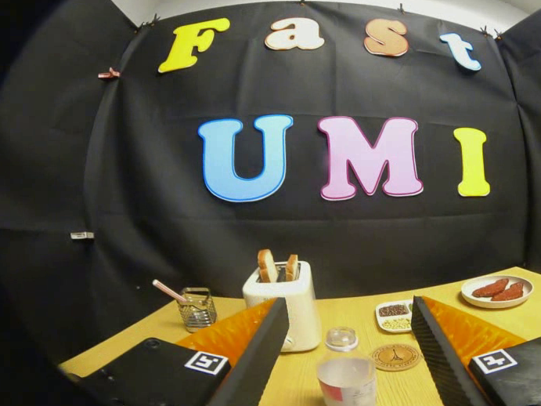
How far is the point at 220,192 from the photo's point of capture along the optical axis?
0.81 meters

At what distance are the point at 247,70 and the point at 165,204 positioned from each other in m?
0.60

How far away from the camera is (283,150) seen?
79.3 centimetres

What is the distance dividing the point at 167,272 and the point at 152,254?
0.290 feet

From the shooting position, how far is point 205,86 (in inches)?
33.00

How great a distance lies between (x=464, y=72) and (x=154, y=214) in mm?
1405

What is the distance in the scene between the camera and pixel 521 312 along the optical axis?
1.000 ft

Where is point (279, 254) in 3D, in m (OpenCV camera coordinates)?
(0.021, 0.179, 0.780)

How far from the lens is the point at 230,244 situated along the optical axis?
797mm

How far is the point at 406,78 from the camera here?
76.8cm

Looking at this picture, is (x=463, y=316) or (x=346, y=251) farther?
(x=346, y=251)

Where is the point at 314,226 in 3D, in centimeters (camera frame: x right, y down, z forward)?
(13.1, 8.1, 77.2)

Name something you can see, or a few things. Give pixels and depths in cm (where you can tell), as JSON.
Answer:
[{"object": "paper cup", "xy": [348, 389]}, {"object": "round plate", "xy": [498, 291], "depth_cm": 41.3}, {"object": "glass", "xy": [197, 307]}, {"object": "white toaster", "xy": [293, 302], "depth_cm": 40.3}, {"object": "small divided dish", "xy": [394, 316], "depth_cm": 48.2}, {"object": "bottle", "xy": [341, 338], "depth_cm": 22.4}]

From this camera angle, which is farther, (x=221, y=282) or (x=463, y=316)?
(x=221, y=282)

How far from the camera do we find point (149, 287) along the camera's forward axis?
829mm

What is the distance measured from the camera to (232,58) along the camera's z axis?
83.7 cm

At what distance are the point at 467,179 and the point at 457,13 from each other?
48.31 inches
